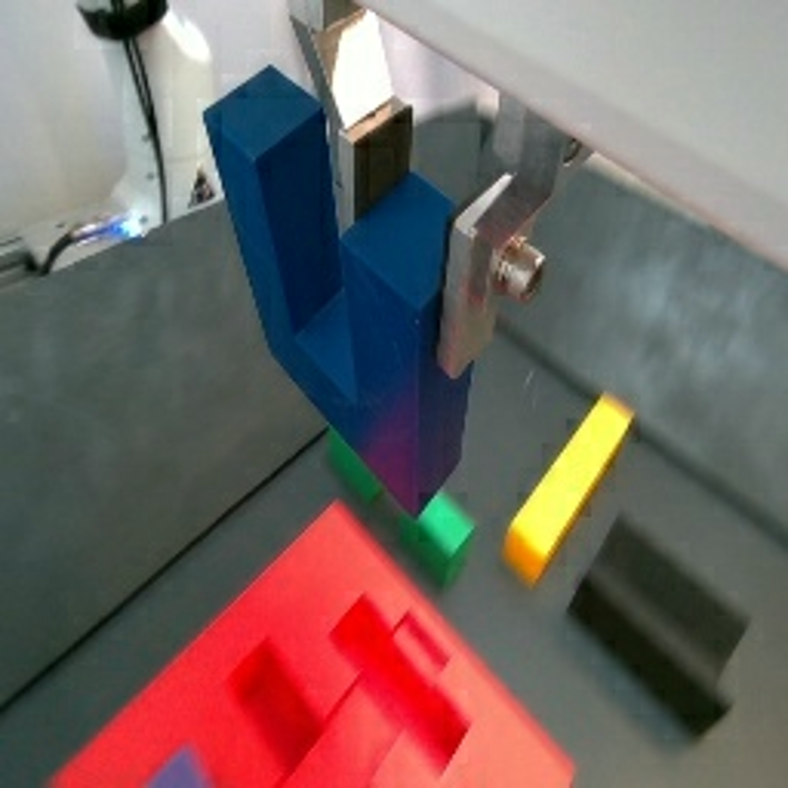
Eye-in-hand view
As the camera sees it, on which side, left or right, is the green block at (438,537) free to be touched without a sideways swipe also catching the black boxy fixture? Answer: left
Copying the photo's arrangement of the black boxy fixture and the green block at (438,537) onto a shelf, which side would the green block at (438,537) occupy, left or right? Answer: left
